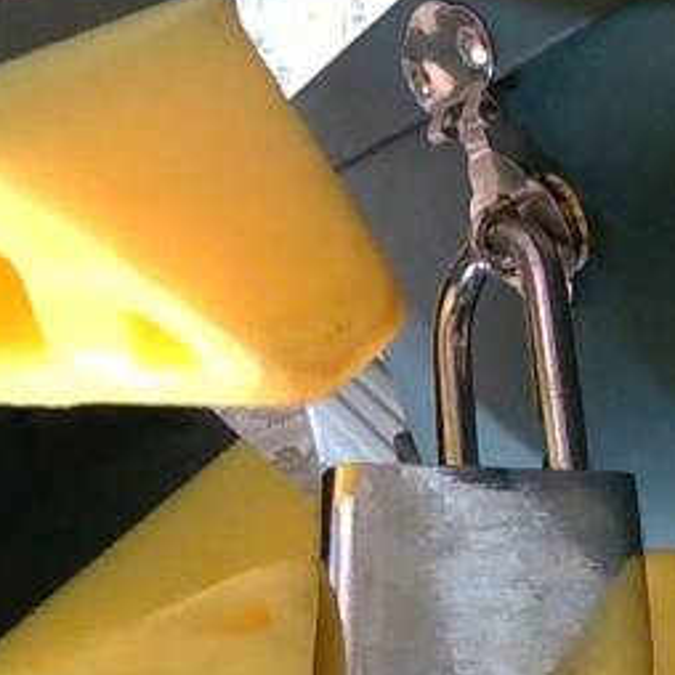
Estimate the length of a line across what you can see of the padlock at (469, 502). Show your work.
True size ≈ 2.6 cm
Opposite edges: (324, 516), (633, 487)
Size in pixels = √((633 − 324)² + (516 − 487)²) = 310 px
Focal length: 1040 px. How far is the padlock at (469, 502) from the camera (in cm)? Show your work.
Distance = focal length × true size ÷ size in pixels = 1040 × 2.6 ÷ 310 = 8.7 cm
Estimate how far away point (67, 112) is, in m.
0.080
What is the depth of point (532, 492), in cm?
8.6
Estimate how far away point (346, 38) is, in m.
0.503
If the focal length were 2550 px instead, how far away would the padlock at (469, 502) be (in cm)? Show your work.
Distance = focal length × true size ÷ size in pixels = 2550 × 2.6 ÷ 310 = 21.4 cm
